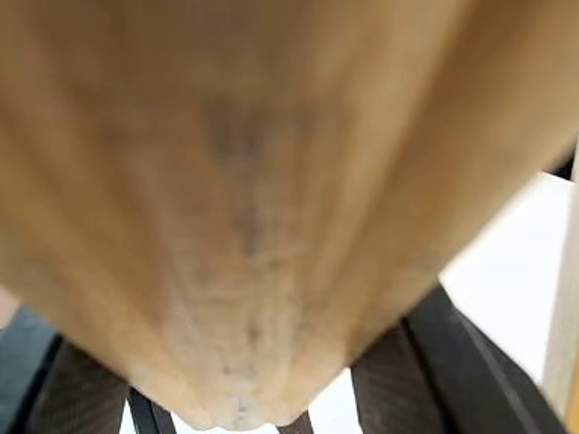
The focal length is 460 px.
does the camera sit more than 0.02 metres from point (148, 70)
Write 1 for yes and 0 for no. 1
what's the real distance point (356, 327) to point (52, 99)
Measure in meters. 0.051 metres
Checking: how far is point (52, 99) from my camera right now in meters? 0.035 metres
